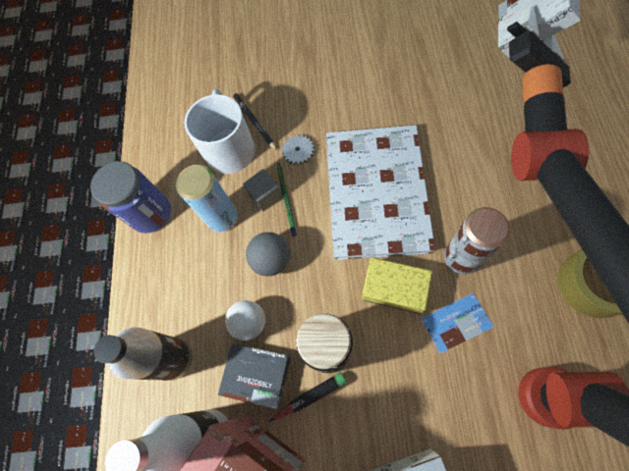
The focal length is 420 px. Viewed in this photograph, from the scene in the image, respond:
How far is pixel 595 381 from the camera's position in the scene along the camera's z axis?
0.45 meters

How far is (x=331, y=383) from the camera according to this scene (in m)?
0.57

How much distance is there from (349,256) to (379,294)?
84 millimetres

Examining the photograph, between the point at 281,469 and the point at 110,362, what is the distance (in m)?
0.22

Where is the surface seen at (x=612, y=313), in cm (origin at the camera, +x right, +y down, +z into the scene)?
(39.2, 10.3, 54.9)

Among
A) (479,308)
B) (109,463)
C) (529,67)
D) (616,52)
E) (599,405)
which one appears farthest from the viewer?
(616,52)

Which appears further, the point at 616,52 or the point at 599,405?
the point at 616,52

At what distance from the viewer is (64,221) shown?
1.52 m

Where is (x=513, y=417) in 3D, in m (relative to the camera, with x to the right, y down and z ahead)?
(0.263, 0.241, 0.551)

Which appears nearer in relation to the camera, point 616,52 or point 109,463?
point 109,463

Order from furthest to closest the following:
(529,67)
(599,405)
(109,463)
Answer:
(529,67), (599,405), (109,463)

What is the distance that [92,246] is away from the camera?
147.7 cm

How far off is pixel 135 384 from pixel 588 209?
2.012 feet

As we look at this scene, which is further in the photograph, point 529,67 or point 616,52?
point 616,52

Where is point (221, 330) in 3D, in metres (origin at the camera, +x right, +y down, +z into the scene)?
(-0.139, 0.142, 0.625)

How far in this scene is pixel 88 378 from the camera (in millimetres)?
1321

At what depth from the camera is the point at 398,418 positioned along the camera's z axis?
22.16 inches

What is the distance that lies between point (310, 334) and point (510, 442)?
0.984 feet

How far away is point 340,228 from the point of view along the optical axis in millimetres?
646

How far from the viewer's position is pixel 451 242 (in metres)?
0.58

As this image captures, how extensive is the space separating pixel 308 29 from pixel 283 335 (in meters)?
0.58

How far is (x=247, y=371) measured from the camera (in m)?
0.58

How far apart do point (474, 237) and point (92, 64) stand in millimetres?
1851
